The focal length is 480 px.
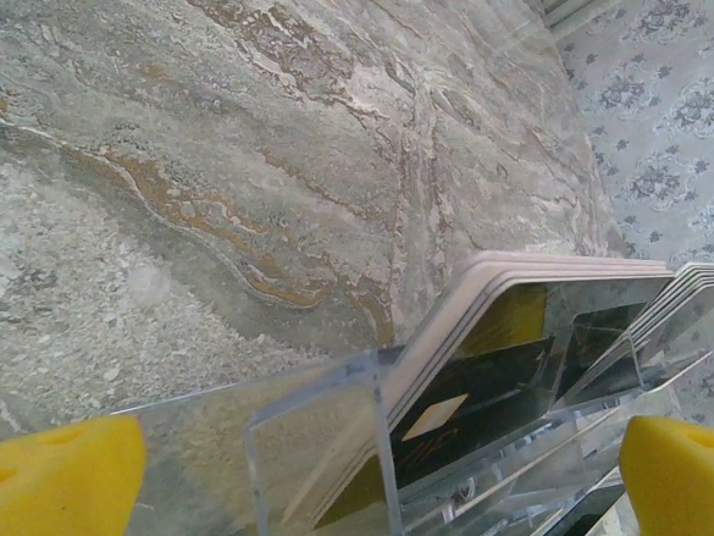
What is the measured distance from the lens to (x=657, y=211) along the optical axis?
518mm

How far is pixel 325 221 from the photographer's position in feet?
0.649

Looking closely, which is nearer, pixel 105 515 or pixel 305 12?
pixel 105 515

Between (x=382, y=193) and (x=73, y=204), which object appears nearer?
(x=73, y=204)

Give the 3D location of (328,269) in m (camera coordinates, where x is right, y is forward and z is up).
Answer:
(-0.011, 0.192, 0.000)

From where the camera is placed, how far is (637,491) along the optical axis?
0.087 metres

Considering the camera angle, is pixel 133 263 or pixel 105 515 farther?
pixel 133 263

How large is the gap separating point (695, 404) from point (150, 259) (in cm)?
56.7

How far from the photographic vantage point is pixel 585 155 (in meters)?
0.473

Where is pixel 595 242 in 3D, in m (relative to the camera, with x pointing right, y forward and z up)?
(0.213, 0.419, 0.023)

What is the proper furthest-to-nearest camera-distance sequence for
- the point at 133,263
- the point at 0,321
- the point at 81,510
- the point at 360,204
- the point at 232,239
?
the point at 360,204
the point at 232,239
the point at 133,263
the point at 0,321
the point at 81,510

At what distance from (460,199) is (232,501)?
0.200 m

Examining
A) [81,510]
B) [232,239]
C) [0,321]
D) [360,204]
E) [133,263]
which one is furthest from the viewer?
[360,204]

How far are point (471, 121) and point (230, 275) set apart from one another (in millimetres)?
221

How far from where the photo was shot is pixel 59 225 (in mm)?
130

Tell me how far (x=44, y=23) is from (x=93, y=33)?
0.013 metres

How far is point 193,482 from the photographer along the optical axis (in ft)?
0.440

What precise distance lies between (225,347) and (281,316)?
24mm

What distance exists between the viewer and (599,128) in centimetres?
56.6

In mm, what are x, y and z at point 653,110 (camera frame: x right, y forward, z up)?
(334, 521, 177)

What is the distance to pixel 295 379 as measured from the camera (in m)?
0.165

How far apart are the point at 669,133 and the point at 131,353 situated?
22.82 inches

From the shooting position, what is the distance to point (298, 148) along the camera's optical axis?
0.199 meters
